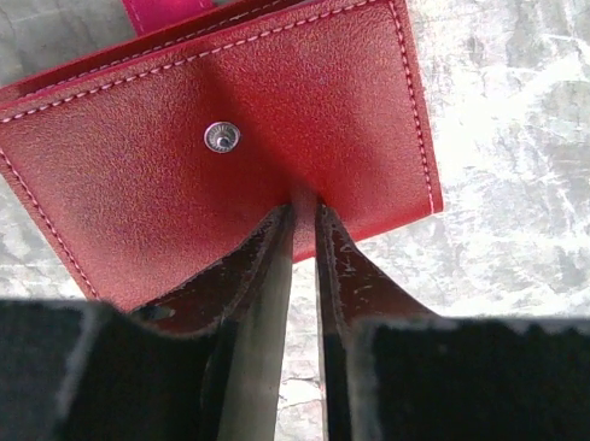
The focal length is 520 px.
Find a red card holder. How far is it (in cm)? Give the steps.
Location: (292, 64)
Endpoints: (34, 219), (418, 75)
Span in the image = √((418 − 34)² + (219 − 75)²) = 410 px
Real span ≈ 10.2 cm
Depth = focal length × real span ÷ span in the image = 520 × 10.2 ÷ 410 = 12.9 cm
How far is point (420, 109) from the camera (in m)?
0.137
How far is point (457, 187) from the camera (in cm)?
17.1
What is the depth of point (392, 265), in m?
0.179
